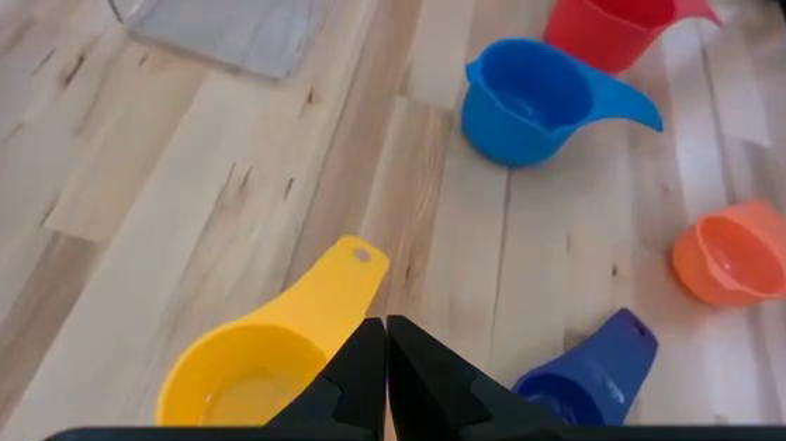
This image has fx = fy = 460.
To put a marker next to the light blue cup seen at [539, 93] on the side farthest from the yellow measuring cup seen at [250, 364], should it go on the left or right of the light blue cup seen at [539, 93] in the photo?
A. right
B. left
Answer: A
Measuring sideways from the light blue cup seen at [539, 93], which edge of the frame, right or left, could a ruler reach only in the longest distance?
A. right
B. left
Answer: B
If the true camera distance of the yellow measuring cup seen at [250, 364] were mistakenly recorded as the distance of the light blue cup seen at [539, 93], would the recorded value for the light blue cup seen at [539, 93] be too low or too high?
A. too low
B. too high
Answer: A
In a left-to-right scan of the image, is the red cup seen at [605, 30] met after or before the midpoint?
A. before
B. after
Answer: B
If each half of the frame held a separate inventory, which half's inventory, left or right, would be missing the red cup seen at [605, 30]?
A. right
B. left
Answer: B
Does a band rising from the image's bottom edge touch the yellow measuring cup seen at [250, 364] before it touches the light blue cup seen at [539, 93]?
A. yes
B. no
Answer: A
